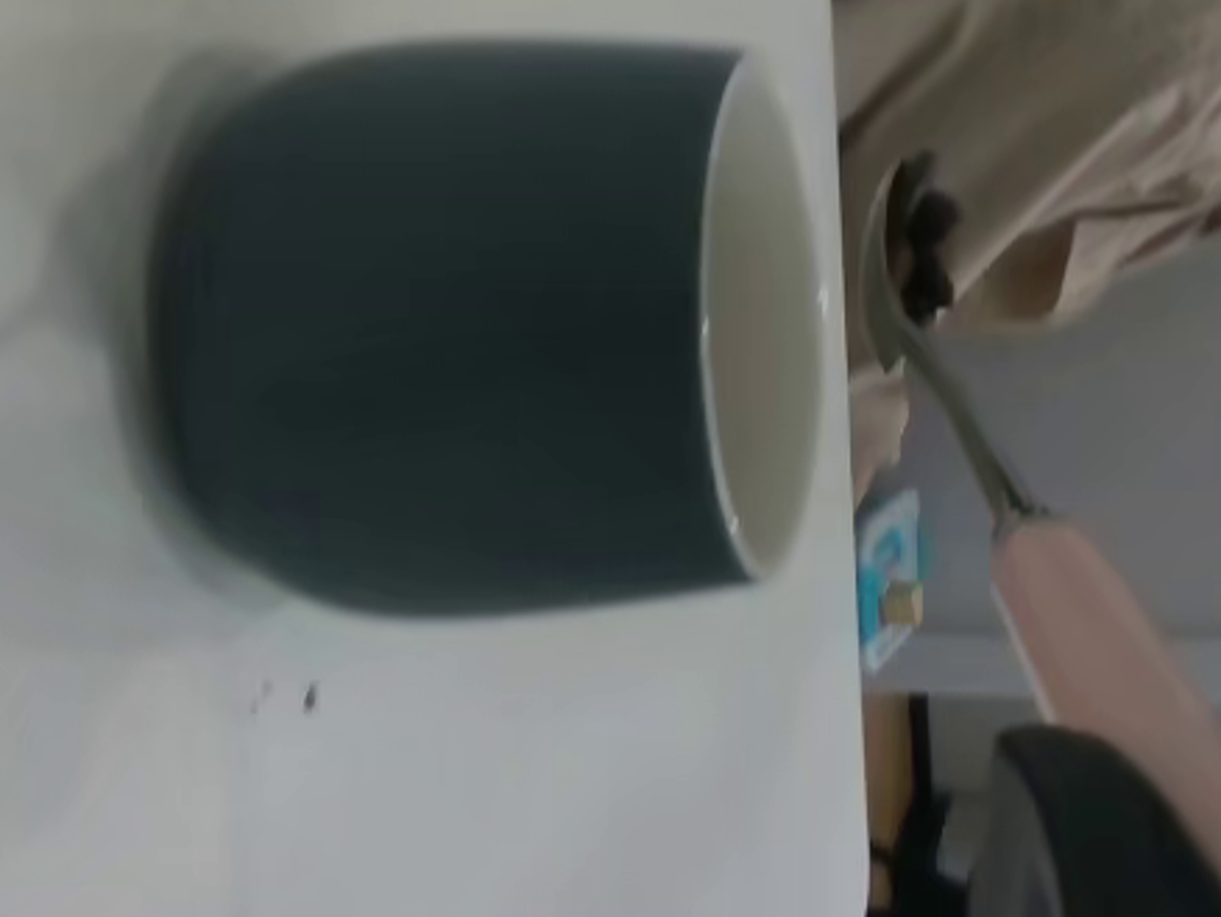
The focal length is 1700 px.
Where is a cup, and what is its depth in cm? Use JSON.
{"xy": [483, 294], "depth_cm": 23.6}
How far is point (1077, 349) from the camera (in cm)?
136.1
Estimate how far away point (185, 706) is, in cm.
27.3
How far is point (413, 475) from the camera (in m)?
0.245
